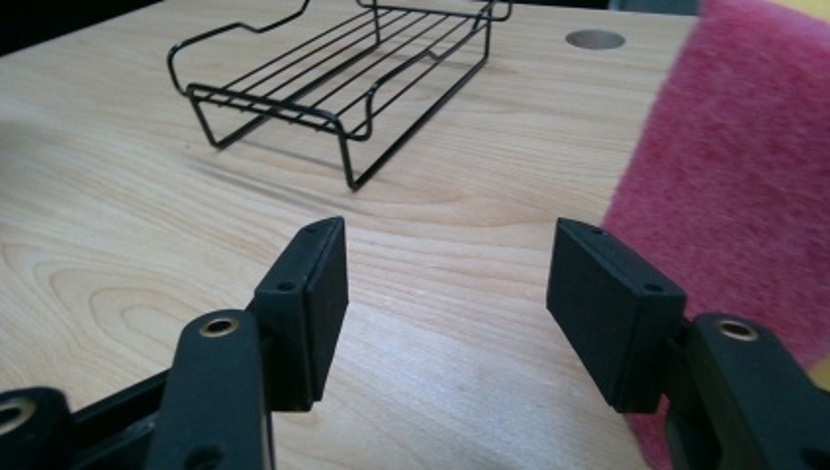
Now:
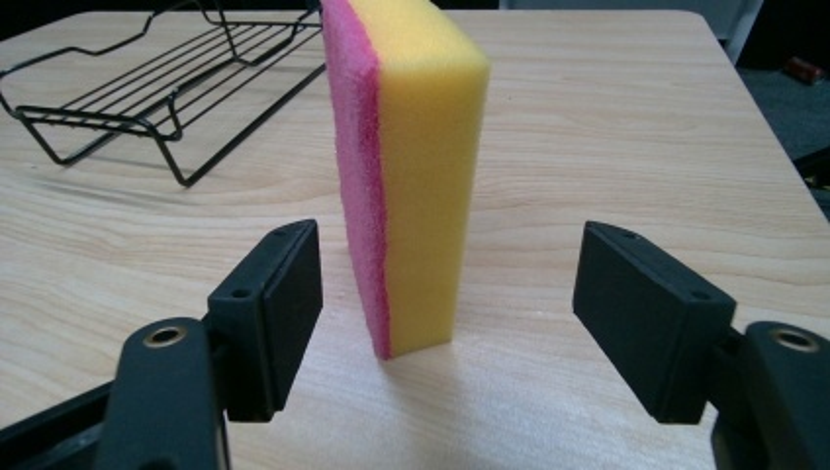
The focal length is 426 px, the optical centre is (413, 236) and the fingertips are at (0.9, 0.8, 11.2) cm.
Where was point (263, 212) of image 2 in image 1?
[449, 235]
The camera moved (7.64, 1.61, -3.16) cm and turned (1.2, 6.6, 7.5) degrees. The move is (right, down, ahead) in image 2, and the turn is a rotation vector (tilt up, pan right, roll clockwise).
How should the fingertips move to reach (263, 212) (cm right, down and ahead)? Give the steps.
Match in image 1: (449, 235)
Lens distortion: small
With the camera's turn undone = (449, 235) rotated by (-1.2, -6.6, -7.5) degrees = (400, 242)
Shift in x = 400 - 263 = 137 px
Pixels from centre = 400 - 413 = -13 px
Depth = (focal length * move right - pixels from centre * move ahead) / shift = (426 * 7.64 - (-13) * (-3.16)) / 137 = (3254.64 - 41.08) / 137 = 3213.56 / 137 = 23.5 cm
Right of the camera = (x - centre x) * depth / focal length = (263 - 413) * 23.5 / 426 = -8.3 cm
Down from the camera = (y - centre y) * depth / focal length = (212 - 236) * 23.5 / 426 = -1.3 cm
From the fingertips = (right, down, depth) - fingertips = (-8.3, -1.3, 23.5) - (0.9, 0.8, 11.2) = (-9.2, -2.1, 12.3) cm
Between the fingers? no
